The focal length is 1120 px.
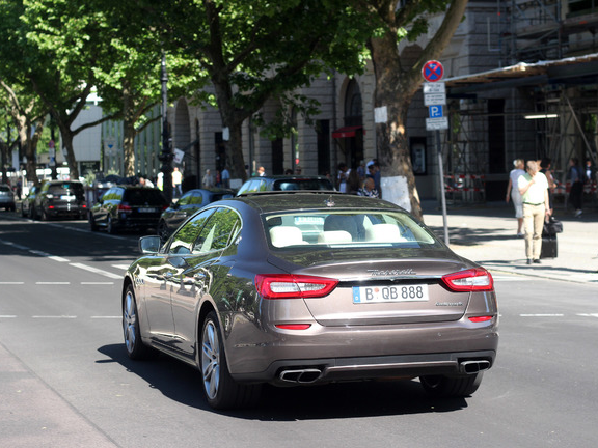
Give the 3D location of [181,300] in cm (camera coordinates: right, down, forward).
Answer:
(-86, 56, 816)

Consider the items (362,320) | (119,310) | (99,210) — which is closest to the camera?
(362,320)

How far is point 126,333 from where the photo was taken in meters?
9.98

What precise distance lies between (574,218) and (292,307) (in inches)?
974

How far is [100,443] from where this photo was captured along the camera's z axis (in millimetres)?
6489

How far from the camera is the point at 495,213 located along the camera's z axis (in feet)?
114

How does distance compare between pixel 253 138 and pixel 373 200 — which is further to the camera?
pixel 253 138

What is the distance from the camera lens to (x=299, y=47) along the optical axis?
3184 cm

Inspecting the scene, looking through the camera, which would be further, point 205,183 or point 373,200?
point 205,183

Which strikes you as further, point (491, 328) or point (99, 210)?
point (99, 210)

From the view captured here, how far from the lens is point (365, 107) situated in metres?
45.9

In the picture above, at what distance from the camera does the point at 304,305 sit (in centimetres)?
677

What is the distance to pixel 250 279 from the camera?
7.00 m

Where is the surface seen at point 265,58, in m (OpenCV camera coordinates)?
(-1.01, -4.95, 33.48)

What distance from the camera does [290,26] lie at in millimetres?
31518

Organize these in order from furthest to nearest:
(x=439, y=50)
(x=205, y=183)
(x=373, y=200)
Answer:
(x=205, y=183), (x=439, y=50), (x=373, y=200)

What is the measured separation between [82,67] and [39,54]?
197 cm

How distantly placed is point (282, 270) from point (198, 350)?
1.19 m

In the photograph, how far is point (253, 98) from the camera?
3351cm

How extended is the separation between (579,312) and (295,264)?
22.7 ft

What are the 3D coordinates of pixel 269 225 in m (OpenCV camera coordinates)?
(-0.20, 0.01, 7.49)

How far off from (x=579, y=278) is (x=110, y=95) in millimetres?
37966

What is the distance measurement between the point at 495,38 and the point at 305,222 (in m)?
32.9
